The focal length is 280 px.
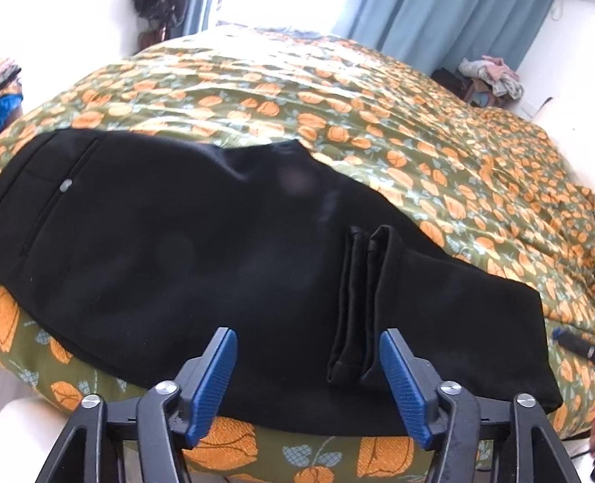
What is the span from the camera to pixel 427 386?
7.0 cm

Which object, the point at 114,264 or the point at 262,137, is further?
the point at 262,137

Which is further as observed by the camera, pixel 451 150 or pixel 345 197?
pixel 451 150

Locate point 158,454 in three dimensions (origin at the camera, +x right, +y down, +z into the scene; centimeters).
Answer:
(-3.3, 4.8, 4.4)

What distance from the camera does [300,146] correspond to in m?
0.272

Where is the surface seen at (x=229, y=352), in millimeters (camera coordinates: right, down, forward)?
(-28, 44, 102)

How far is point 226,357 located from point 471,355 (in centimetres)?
20.8

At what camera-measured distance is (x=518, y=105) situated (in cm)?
155.9

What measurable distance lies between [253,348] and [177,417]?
0.315 feet

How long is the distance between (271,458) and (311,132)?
0.393 m

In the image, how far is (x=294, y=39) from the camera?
0.938 meters

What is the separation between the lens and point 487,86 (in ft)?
5.347

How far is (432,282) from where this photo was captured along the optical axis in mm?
220

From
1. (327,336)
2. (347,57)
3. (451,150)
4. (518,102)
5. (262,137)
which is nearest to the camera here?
(327,336)

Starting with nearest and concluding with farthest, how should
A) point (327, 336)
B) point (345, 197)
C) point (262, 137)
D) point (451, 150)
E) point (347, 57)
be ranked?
point (327, 336), point (345, 197), point (262, 137), point (451, 150), point (347, 57)

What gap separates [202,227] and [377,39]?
2.488 meters

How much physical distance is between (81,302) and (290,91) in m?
0.459

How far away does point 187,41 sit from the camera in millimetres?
666

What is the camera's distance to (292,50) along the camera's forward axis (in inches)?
29.95

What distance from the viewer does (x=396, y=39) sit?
1.746 metres

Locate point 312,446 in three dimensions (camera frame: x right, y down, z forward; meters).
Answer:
(0.009, 0.133, 0.144)

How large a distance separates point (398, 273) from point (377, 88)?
0.716 metres

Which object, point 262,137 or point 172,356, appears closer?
point 172,356
